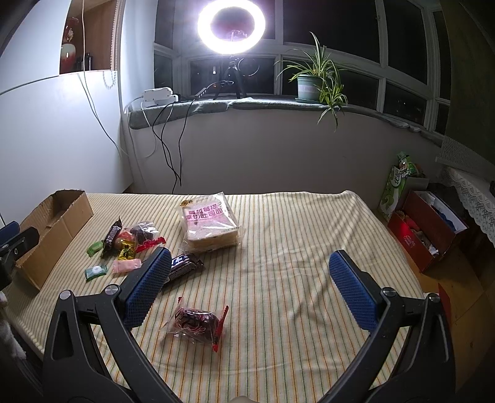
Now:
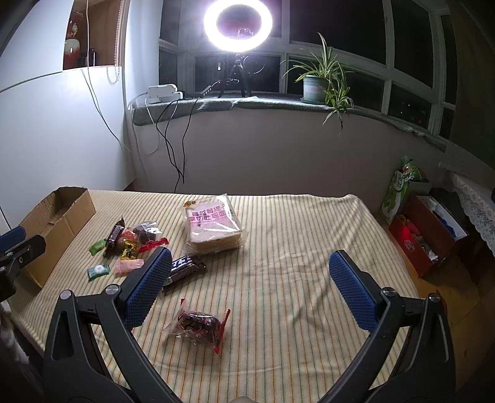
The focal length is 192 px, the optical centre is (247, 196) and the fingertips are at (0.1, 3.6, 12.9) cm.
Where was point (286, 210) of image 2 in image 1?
[283, 207]
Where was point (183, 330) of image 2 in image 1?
[180, 328]
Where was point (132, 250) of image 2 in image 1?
[129, 250]
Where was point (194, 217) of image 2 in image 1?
[190, 216]
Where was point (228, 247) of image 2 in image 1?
[225, 244]
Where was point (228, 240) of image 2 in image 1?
[226, 238]
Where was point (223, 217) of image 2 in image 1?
[220, 215]
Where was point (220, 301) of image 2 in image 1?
[218, 298]
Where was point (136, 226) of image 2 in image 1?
[133, 226]
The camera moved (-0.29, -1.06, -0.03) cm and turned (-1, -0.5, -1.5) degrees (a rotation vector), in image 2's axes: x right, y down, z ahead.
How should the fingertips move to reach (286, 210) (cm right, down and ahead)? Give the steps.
Match in image 1: (283, 207)
Lens distortion: small
Without the rotation = (283, 207) rotated by (1, 0.5, 1.5) degrees = (284, 205)
Parallax in y = 205 − 210 = -5 px, too small to triangulate
Depth by eye ≈ 38.4 cm
Right of the camera = (x − centre x) × depth ÷ focal length = (286 − 247) × 38.4 ÷ 192 = 7.8 cm
Down from the camera = (y − centre y) × depth ÷ focal length = (210 − 196) × 38.4 ÷ 192 = 2.8 cm
From the fingertips = (right, down, depth) − fingertips = (7.8, 2.8, 38.4) − (0.1, 3.6, 12.9) = (7.7, -0.8, 25.5) cm
Is that point where the fingertips would close? no
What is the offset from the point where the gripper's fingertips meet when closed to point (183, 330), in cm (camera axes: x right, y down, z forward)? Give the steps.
Match in image 1: (180, 328)
Lens distortion: too large to triangulate
Depth by eye ≈ 15.9 cm
Right of the camera ≈ -6.9 cm
Down from the camera ≈ 14.2 cm
From the fingertips = (right, down, depth) − fingertips = (-6.9, 14.2, 15.9) − (0.1, 3.6, 12.9) = (-7.0, 10.6, 3.0) cm
Is that point where the fingertips would close? no
